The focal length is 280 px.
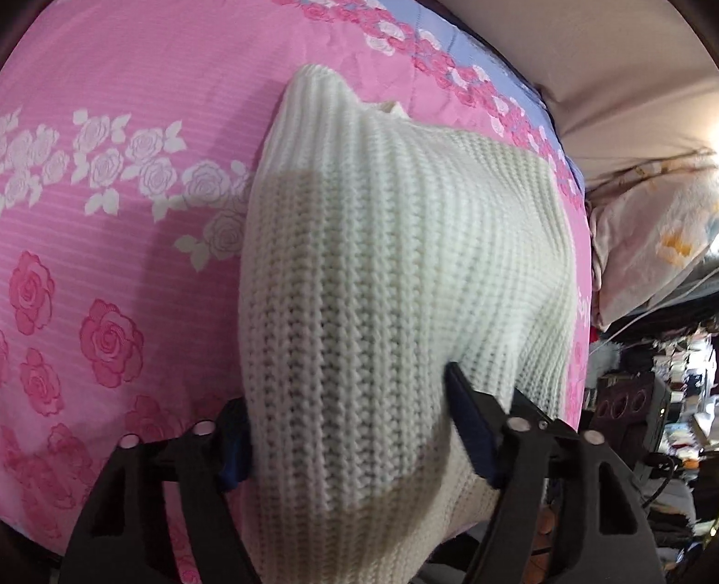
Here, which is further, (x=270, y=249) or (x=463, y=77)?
(x=463, y=77)

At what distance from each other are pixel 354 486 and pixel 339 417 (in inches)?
1.01

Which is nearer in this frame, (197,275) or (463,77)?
(197,275)

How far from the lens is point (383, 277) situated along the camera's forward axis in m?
0.091

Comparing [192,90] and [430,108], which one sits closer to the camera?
[192,90]

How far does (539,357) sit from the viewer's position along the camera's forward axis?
0.421 feet

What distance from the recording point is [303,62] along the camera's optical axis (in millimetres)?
163

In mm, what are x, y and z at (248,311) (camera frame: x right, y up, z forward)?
(-39, -7, 96)

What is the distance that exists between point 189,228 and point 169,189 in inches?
1.01

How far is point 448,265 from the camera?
95 mm

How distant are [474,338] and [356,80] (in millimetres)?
217

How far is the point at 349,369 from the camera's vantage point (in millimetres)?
85

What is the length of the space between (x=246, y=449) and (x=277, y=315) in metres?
0.047

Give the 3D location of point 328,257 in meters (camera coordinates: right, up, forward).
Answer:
(-0.010, 0.011, 0.090)

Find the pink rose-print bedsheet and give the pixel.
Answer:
(106, 134)

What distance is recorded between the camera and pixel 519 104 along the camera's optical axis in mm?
365

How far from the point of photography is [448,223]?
0.094 metres

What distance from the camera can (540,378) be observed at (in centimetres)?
12.6
